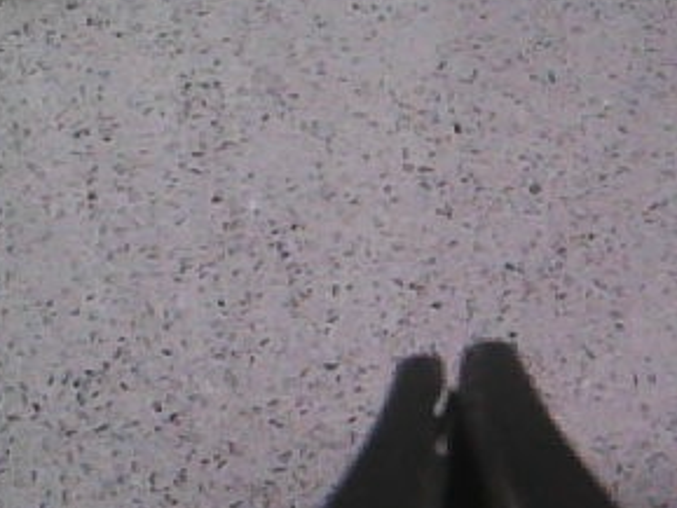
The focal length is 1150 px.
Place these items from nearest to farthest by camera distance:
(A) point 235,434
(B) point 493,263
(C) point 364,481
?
(C) point 364,481
(A) point 235,434
(B) point 493,263

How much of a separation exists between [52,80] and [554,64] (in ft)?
0.443

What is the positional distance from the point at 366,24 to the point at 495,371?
222 mm

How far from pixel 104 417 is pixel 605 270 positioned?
125 millimetres

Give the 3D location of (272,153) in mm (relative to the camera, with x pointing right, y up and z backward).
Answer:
(-17, 26, -300)

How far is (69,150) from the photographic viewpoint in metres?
0.297

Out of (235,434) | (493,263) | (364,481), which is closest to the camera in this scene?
(364,481)

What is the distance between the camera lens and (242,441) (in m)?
0.267

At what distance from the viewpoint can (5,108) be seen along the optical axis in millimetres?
301

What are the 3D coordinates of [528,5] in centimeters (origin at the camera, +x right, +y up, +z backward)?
(5.5, 7.2, -32.6)

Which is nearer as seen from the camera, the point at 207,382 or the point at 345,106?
the point at 207,382

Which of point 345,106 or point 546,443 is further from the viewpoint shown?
point 345,106

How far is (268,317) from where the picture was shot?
0.280 m

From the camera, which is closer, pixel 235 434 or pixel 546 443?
pixel 546 443

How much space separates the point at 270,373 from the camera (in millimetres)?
274

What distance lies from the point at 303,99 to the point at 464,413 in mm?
215

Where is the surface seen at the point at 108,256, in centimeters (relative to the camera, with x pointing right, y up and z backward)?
(-5.5, 0.0, -28.5)

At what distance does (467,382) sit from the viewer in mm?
106

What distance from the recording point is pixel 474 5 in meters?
0.325

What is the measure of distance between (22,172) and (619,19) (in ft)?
0.555

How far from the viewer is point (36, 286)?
0.920 ft

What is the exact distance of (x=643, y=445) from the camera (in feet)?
0.889

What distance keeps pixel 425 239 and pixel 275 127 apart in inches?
1.97
